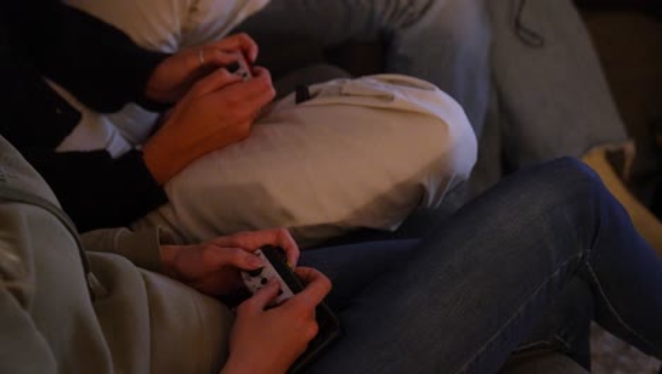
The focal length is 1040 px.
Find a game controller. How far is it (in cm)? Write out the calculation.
Location: (270, 272)
Edges: (253, 252), (296, 292)
Size in pixels = sqrt((296 - 253)^2 + (292 - 252)^2) = 59 px
True size: about 7.0 cm
Distance = focal length * true size / size in pixels = 1040 * 7.0 / 59 = 123.4 cm
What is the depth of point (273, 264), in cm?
125.1
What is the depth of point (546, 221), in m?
1.28
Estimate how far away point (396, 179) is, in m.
1.42
